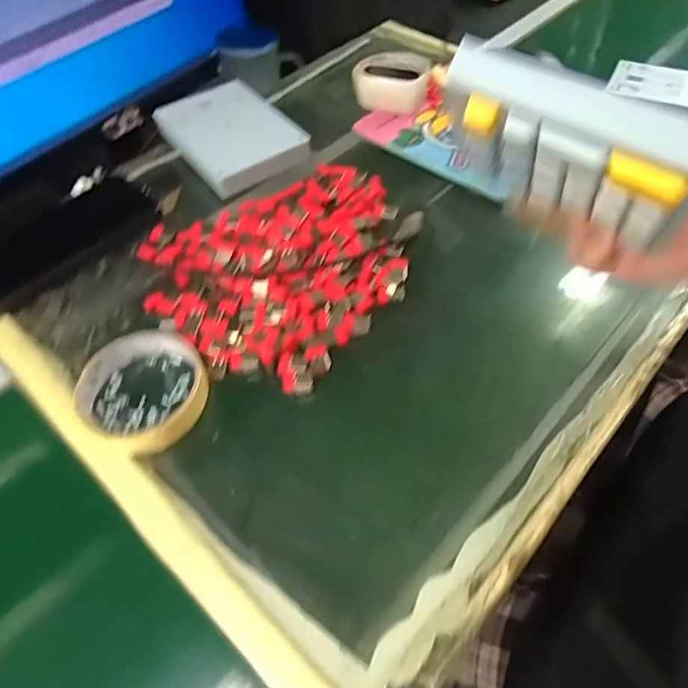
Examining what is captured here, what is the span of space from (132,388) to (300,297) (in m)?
0.136

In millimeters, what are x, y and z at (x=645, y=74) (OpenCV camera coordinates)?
(424, -378, 726)

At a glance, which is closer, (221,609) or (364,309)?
(221,609)

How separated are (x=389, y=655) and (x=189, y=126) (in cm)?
48.0

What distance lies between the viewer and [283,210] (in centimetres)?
44.6

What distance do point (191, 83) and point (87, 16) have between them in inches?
5.96

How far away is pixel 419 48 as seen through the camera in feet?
2.094

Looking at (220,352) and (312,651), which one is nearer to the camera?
(312,651)

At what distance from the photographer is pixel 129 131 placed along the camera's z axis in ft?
2.142

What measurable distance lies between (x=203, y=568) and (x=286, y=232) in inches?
10.42

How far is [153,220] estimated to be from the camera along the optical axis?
18.20 inches

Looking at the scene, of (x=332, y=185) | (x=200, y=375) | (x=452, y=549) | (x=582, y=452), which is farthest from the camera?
(x=332, y=185)

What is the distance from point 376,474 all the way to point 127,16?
22.89 inches

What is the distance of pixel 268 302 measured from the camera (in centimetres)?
39.5

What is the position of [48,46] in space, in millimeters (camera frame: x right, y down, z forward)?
(-312, -314, 547)

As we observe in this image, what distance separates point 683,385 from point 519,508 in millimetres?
296

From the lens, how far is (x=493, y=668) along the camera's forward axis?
410 millimetres

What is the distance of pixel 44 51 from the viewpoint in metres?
0.546

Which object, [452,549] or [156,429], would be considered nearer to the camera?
[156,429]

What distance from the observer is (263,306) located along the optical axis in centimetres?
39.8

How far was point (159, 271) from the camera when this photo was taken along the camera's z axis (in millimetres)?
428

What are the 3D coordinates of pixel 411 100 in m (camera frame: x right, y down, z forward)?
(0.069, -0.249, 0.530)

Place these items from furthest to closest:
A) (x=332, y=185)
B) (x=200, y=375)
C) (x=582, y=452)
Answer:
(x=332, y=185)
(x=200, y=375)
(x=582, y=452)
